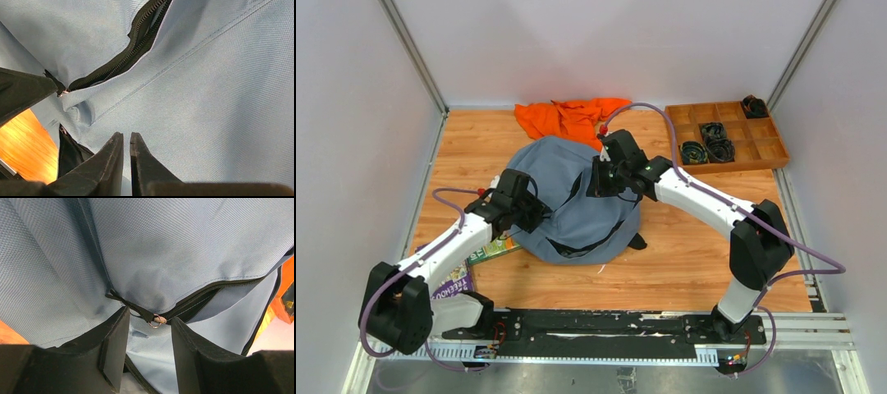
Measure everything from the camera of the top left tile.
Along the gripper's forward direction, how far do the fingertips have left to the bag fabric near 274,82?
4.8 centimetres

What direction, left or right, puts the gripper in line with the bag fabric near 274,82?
Right

